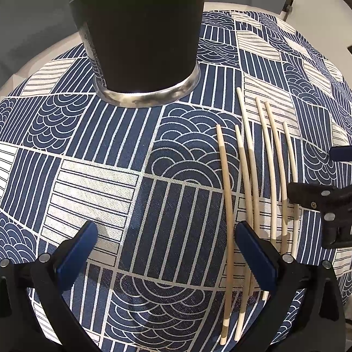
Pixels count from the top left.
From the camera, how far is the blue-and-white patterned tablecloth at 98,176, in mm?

roughly 119 mm

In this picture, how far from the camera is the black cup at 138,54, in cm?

roughly 9.3 cm

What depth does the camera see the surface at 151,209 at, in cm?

roughly 11.5 cm

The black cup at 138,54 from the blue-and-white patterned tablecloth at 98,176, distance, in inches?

roughly 3.8 in

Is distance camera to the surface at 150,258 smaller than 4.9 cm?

no

